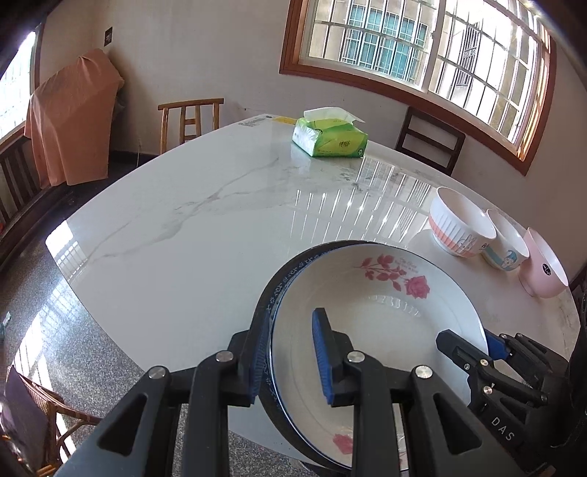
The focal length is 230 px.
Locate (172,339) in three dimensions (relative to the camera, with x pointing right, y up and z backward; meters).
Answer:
(-0.093, -0.068, -0.152)

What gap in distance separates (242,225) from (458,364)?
9.82 inches

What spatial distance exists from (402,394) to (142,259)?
24.0cm

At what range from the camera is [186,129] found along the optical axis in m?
1.168

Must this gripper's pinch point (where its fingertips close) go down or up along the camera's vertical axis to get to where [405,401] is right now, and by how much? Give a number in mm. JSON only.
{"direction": "down", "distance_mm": 20}

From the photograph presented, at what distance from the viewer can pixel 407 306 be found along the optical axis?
175 millimetres

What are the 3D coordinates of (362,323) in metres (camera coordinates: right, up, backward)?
(0.057, -0.054, -0.164)

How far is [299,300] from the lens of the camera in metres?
0.146

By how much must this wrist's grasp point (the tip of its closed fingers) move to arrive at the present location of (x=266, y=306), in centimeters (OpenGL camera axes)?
(-1.4, 0.3, -0.5)

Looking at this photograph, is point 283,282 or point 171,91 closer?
point 283,282

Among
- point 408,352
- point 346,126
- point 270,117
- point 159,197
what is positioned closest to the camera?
point 408,352

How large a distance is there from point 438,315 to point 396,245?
4.74 inches

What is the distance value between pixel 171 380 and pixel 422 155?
129.5cm

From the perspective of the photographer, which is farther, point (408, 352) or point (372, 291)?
point (372, 291)

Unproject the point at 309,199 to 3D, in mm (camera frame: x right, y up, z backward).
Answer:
(28, 74, -304)

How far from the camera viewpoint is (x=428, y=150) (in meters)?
0.928

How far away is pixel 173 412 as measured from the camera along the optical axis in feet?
0.183

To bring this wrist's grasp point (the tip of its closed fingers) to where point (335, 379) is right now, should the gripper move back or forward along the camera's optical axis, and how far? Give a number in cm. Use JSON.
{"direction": "back", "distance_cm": 5.9}

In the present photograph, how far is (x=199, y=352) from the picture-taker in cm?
15.0

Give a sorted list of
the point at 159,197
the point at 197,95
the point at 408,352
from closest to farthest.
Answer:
1. the point at 408,352
2. the point at 159,197
3. the point at 197,95

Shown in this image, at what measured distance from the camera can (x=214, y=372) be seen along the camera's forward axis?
0.068 metres

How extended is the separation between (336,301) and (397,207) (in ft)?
0.794

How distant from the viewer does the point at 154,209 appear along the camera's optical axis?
25.3 cm

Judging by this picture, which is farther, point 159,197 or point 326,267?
point 159,197

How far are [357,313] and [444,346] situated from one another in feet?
0.263

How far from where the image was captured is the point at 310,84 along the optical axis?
937 millimetres

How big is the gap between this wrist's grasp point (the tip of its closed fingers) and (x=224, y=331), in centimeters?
6.7
